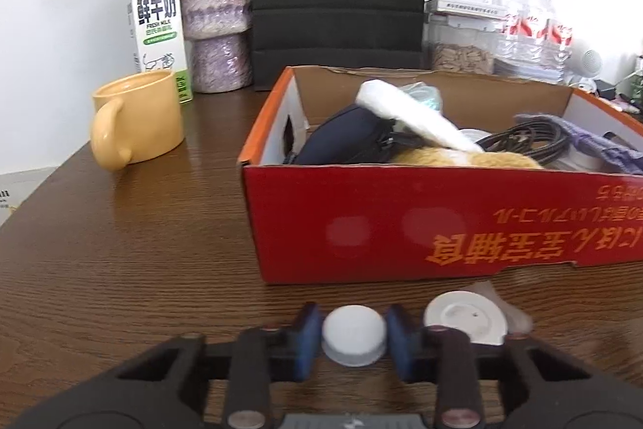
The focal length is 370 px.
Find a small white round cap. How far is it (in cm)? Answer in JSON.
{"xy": [353, 340], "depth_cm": 13.3}
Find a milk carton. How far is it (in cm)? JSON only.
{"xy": [159, 29], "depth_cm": 41.4}
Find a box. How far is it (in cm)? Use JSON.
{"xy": [455, 234], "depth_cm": 17.7}
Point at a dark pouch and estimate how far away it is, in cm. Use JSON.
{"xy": [343, 136], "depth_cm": 19.5}
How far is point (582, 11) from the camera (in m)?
0.554
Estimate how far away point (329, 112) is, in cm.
36.5
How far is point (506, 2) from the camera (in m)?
0.531
